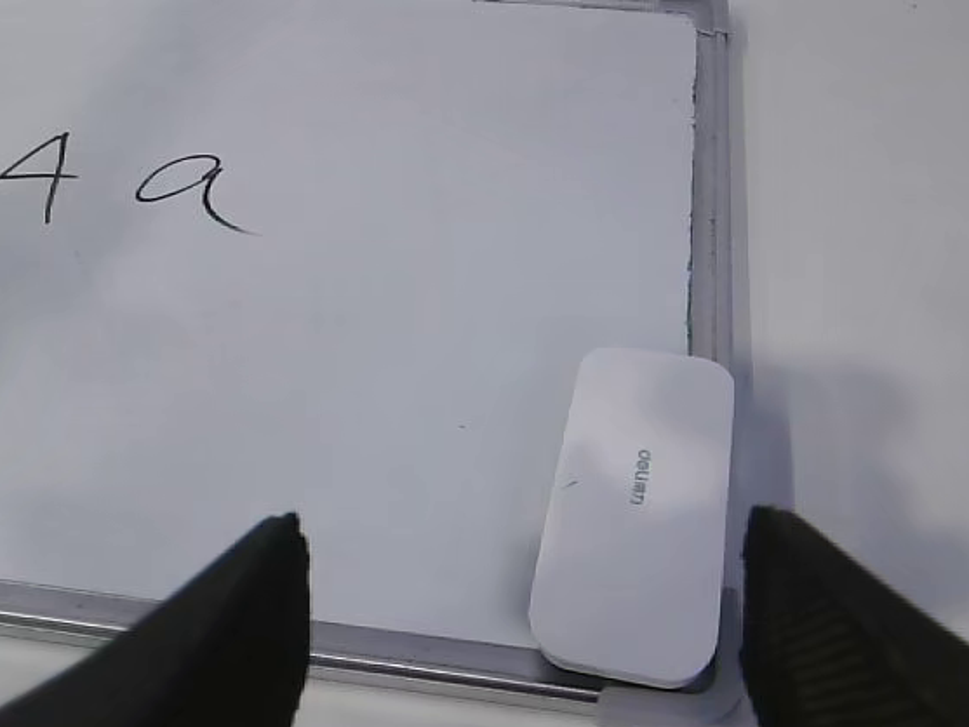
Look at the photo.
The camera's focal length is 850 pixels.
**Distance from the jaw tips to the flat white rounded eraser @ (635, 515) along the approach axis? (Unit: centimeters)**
15.0 centimeters

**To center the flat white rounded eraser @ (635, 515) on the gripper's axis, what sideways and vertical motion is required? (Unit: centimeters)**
right 4.2 centimeters / down 9.1 centimeters

